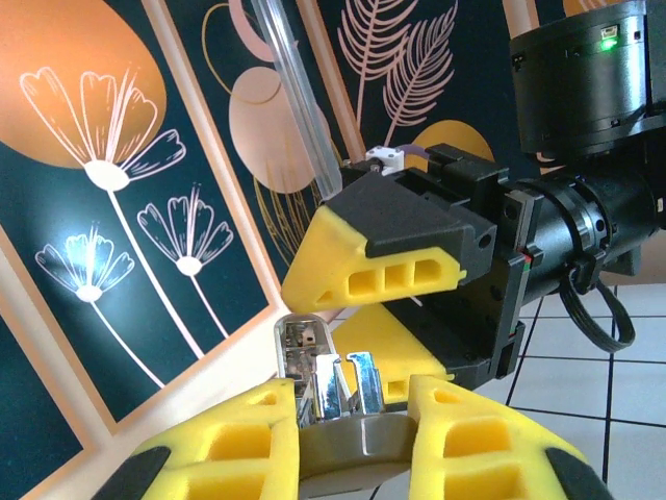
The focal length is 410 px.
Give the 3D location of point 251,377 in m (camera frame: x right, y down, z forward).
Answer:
(-0.136, 0.213, 0.701)

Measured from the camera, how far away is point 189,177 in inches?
25.83

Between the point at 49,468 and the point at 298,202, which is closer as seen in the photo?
the point at 49,468

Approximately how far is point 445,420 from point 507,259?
0.10m

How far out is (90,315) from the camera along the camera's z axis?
519mm

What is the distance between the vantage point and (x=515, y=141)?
2.285ft

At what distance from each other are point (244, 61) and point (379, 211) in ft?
2.42

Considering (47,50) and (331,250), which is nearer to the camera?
(331,250)

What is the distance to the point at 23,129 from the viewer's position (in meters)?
0.49

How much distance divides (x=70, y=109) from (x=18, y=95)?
2.16 inches

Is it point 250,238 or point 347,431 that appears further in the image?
point 250,238

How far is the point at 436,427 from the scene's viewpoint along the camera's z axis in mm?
69

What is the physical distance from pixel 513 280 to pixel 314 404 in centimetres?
10.9

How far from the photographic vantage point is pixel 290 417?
0.07 meters

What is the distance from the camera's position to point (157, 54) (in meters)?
0.64

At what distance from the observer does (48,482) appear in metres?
0.46

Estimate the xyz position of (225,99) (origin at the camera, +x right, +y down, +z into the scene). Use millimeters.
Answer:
(-189, -273, 732)
